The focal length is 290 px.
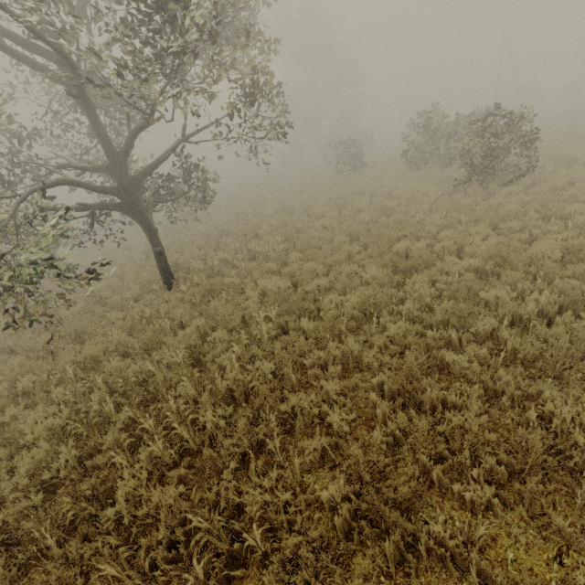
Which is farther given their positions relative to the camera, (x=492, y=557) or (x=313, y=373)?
(x=313, y=373)

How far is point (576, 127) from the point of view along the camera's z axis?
17562 mm

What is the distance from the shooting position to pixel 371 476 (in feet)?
11.7

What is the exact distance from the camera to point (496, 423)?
3.78 m

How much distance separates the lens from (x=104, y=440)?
15.5ft

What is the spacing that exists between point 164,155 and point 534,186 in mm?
12986

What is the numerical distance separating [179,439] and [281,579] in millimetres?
2427

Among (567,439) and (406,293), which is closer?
(567,439)

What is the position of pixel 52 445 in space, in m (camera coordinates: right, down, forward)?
(-3.77, 2.41, 4.60)

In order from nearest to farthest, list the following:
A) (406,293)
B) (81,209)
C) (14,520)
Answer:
(14,520) → (406,293) → (81,209)

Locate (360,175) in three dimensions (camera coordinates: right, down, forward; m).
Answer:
(5.01, -8.58, 21.53)

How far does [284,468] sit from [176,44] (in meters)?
7.22

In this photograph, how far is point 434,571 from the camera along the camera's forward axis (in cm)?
271

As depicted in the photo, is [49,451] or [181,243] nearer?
[49,451]

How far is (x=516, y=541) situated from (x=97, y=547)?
468cm

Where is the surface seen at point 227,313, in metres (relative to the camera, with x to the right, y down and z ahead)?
(-1.60, 0.53, 7.16)

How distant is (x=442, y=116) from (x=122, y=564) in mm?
22168

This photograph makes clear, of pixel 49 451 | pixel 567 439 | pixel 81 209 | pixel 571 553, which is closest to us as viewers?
pixel 571 553

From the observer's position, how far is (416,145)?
17766 mm

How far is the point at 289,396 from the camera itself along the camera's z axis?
4.36 meters

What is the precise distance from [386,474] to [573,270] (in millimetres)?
5919

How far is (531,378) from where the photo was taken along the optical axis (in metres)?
4.23
